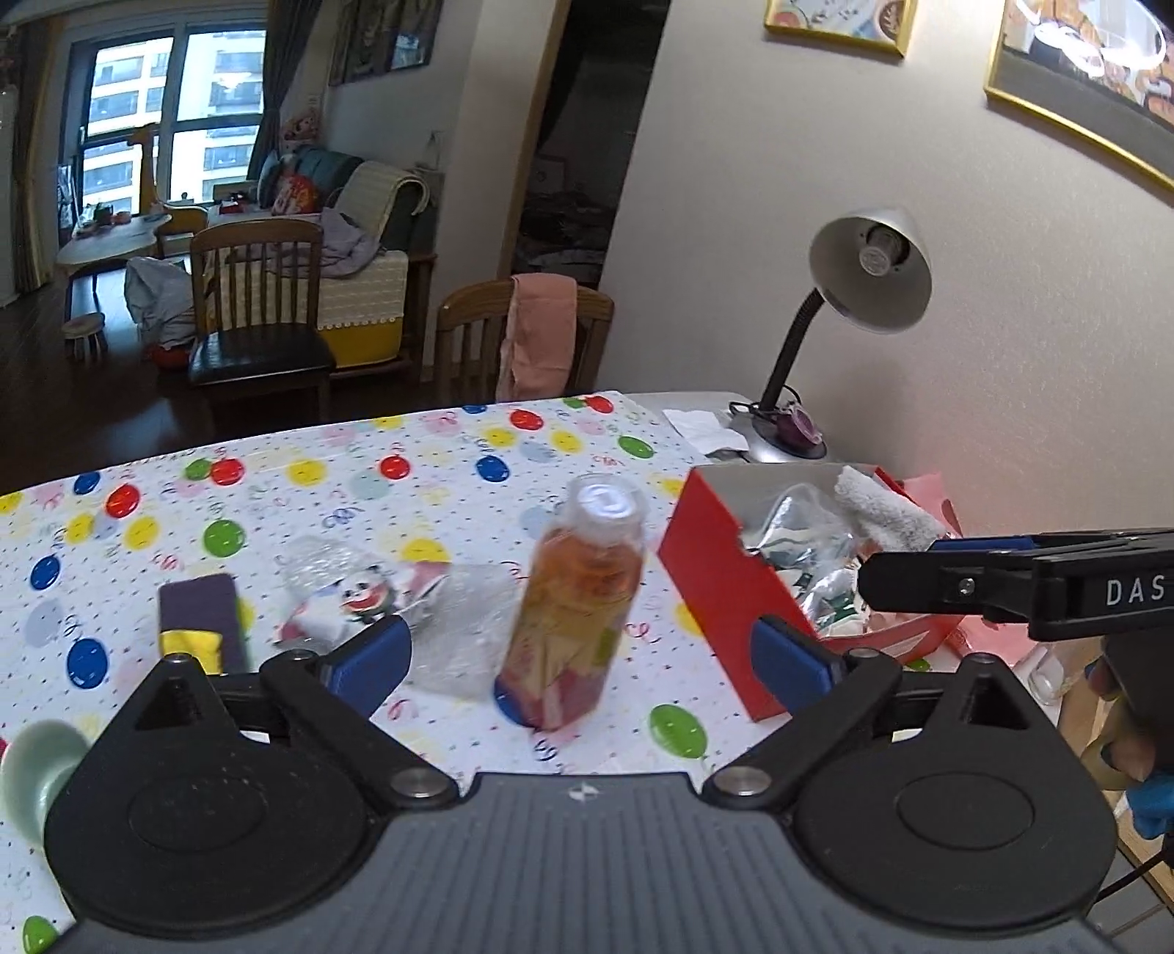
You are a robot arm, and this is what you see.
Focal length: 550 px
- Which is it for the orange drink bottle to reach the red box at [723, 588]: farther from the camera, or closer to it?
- farther
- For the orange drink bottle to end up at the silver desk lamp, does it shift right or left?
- right
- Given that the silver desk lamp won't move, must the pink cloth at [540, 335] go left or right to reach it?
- right
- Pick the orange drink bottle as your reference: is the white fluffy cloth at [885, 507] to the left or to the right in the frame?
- right
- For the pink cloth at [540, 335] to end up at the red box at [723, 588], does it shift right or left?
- right
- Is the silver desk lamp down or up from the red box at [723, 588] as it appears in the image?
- up
